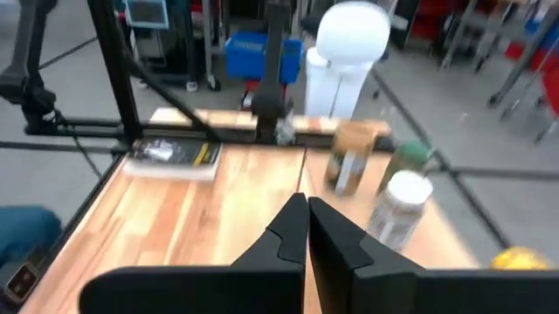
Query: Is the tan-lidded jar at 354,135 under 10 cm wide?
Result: yes
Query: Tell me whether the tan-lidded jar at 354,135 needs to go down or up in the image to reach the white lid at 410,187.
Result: down
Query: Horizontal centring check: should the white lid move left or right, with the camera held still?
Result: left
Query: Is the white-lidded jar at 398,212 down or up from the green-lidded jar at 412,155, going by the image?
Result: down
